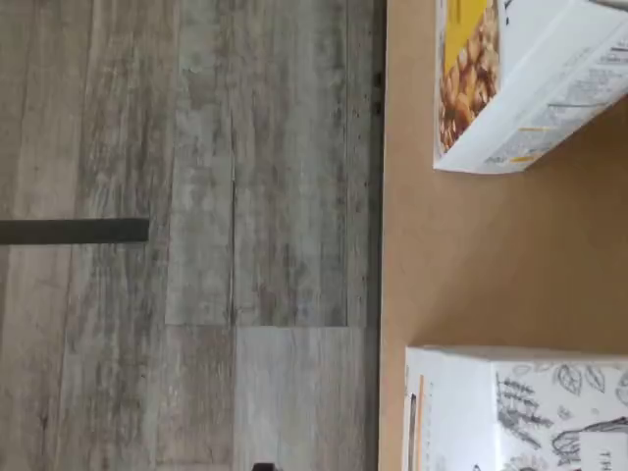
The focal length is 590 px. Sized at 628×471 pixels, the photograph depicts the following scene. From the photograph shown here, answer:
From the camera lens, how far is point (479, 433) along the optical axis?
200 millimetres

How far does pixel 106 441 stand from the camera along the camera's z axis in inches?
16.63

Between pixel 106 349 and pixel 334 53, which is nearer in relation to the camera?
pixel 106 349

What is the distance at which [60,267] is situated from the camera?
441 millimetres

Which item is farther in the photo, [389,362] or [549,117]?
[389,362]

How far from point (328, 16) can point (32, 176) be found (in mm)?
262

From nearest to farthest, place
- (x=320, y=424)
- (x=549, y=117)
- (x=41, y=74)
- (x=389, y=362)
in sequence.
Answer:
(x=549, y=117) < (x=389, y=362) < (x=320, y=424) < (x=41, y=74)

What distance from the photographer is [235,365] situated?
1.423 ft

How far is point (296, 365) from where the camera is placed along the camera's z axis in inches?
17.16

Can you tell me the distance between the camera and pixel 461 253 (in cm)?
37.8

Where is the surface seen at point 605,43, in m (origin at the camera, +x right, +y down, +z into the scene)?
(0.099, -0.071, 0.209)

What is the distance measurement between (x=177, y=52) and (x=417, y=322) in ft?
0.932

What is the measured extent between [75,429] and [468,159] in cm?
32.7

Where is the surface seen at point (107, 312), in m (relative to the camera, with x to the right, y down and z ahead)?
(-0.158, 0.048, 0.436)

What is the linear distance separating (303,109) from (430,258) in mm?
169

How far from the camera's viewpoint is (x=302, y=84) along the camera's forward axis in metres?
0.470

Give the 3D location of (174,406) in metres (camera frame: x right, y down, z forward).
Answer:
(-0.107, 0.115, 0.428)

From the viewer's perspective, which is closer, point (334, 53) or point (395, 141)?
point (395, 141)

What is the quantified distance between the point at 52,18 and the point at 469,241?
0.369m

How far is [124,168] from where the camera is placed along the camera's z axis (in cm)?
45.4

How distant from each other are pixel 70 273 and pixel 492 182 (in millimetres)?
308

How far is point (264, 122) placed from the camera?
46.4 centimetres

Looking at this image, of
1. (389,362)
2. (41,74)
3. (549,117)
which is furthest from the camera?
(41,74)
